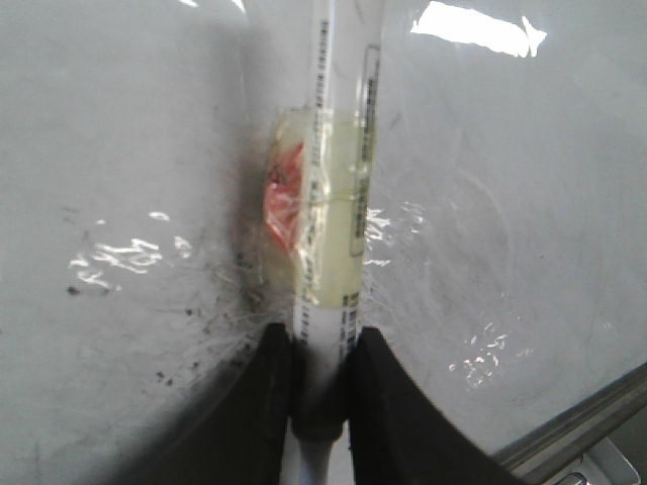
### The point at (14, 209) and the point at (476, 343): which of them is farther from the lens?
point at (476, 343)

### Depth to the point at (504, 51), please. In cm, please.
19.8

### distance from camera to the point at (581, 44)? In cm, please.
23.8

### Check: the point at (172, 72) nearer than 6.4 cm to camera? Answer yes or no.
no

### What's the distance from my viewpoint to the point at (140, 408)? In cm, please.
10.9

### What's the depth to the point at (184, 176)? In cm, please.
11.6

